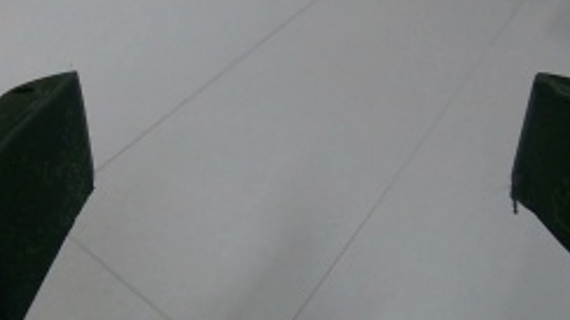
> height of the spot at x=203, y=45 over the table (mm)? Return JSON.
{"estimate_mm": 0}
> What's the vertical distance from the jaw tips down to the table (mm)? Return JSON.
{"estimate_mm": 77}
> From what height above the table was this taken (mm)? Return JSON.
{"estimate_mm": 154}
